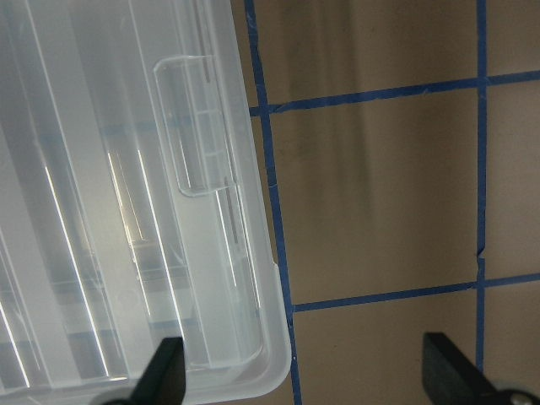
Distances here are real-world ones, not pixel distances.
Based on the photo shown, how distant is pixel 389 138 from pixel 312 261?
166 millimetres

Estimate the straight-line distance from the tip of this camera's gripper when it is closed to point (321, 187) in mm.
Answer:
297

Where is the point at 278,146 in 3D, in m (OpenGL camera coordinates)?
(0.008, 0.062, -0.432)

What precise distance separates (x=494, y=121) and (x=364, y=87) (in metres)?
0.152

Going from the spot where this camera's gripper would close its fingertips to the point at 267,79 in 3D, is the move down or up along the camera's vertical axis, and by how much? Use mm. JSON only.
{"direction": "up", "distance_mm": 187}

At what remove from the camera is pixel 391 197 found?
449mm

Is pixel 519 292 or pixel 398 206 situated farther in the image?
pixel 519 292

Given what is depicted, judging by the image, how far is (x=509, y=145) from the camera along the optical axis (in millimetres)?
438

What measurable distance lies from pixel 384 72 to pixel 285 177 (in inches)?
6.01

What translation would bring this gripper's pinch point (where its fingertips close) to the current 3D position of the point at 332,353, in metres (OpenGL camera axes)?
(0.064, -0.134, -0.337)

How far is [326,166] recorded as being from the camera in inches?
17.27

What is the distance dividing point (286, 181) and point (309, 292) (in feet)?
0.458

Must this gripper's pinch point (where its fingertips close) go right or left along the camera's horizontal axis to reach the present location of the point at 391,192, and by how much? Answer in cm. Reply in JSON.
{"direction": "right", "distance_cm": 12.5}

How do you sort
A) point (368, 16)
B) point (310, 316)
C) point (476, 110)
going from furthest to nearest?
point (310, 316)
point (476, 110)
point (368, 16)

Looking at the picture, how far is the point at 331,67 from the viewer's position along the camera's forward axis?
0.413 metres

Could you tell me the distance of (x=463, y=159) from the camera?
17.35 inches

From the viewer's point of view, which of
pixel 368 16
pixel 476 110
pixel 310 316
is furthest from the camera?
pixel 310 316

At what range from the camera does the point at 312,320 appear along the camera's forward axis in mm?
484

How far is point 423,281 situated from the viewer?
47.6 centimetres

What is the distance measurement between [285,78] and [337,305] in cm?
27.4

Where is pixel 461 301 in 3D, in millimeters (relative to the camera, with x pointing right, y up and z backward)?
(234, -123, -484)

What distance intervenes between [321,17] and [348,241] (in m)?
0.246

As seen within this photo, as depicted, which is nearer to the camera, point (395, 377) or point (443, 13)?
point (443, 13)

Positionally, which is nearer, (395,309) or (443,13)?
(443,13)

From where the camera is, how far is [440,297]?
482 millimetres

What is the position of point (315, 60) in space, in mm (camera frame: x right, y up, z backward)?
(46, 149, -411)

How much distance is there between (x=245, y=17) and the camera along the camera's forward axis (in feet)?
1.309
